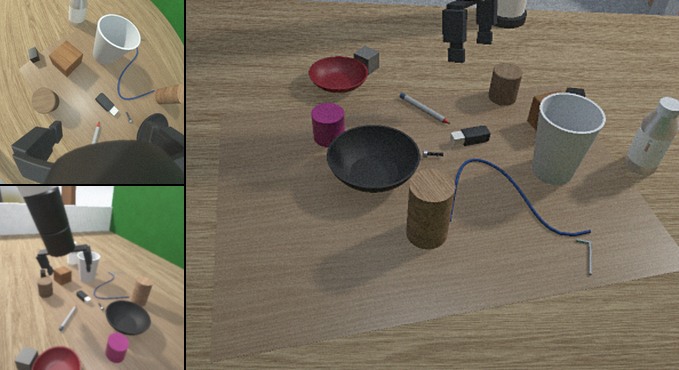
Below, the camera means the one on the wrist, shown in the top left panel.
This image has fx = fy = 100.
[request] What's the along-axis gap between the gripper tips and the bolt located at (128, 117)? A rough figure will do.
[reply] About 13 cm
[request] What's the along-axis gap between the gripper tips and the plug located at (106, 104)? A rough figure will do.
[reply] About 11 cm
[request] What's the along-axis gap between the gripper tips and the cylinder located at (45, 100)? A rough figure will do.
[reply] About 5 cm
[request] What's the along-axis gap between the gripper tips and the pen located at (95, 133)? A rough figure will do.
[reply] About 10 cm
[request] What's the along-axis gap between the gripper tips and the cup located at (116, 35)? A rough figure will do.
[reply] About 12 cm
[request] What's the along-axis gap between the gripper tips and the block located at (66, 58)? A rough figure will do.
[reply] About 8 cm
